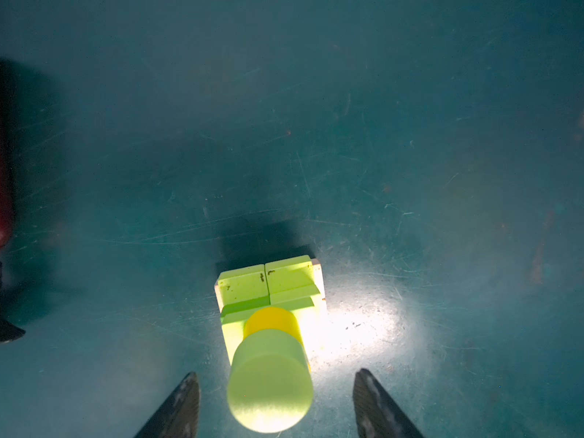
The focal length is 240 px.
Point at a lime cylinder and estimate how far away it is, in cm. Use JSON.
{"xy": [270, 387], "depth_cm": 9.0}
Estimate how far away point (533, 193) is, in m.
0.181
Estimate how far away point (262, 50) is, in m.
0.155
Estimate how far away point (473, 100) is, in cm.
16.7
